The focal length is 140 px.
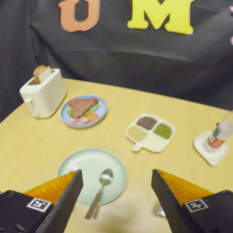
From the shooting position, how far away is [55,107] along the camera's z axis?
1.921 ft

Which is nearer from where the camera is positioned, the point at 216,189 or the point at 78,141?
the point at 216,189

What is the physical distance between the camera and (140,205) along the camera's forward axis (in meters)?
0.280

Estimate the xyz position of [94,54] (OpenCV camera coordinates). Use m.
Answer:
(-0.142, -0.441, 0.780)

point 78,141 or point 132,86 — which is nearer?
point 78,141

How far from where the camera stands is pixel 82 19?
0.620 meters

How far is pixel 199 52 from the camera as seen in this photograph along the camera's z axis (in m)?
0.583

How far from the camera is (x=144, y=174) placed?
359 mm

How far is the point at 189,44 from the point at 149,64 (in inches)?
10.84

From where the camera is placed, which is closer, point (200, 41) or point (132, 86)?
point (200, 41)

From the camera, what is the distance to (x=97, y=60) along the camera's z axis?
2.640 ft

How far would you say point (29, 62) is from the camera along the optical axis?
0.829 m

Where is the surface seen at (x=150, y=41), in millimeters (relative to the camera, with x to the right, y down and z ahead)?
(183, -466, 639)

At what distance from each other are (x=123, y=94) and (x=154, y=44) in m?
0.368

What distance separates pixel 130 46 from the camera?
2.257 feet

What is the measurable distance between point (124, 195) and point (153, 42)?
0.795m

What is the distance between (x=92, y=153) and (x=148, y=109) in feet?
1.108
